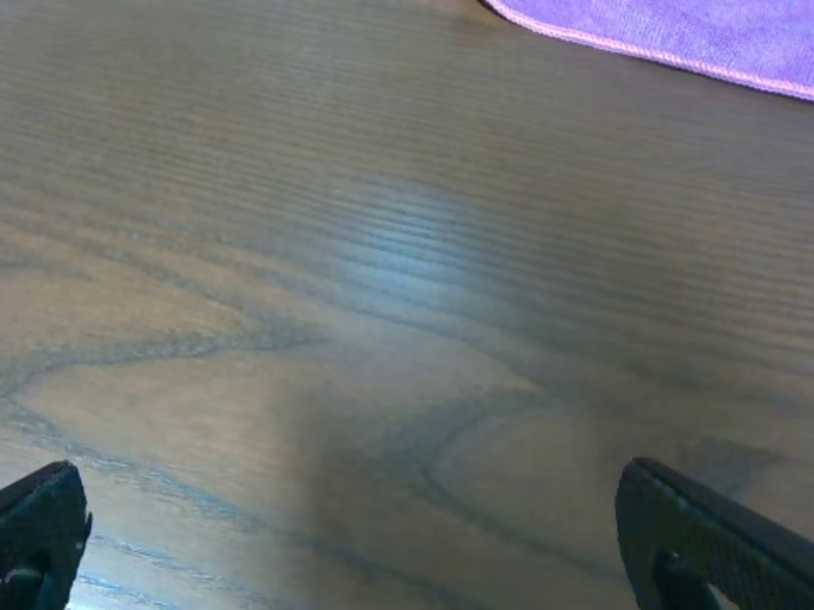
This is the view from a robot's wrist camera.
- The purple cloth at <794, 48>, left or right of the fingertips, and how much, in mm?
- right by 205 mm
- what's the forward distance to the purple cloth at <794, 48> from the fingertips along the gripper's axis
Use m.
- 0.205 m
